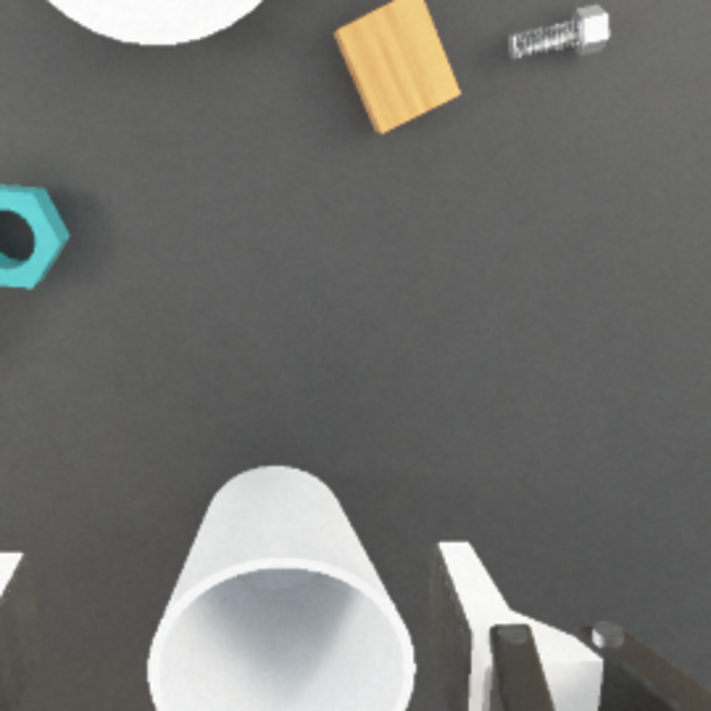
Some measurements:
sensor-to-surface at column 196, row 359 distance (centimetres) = 30.9
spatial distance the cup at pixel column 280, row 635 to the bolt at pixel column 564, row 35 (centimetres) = 23.2
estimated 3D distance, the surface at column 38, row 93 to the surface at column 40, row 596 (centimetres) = 19.7
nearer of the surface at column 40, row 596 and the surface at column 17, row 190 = surface at column 17, row 190
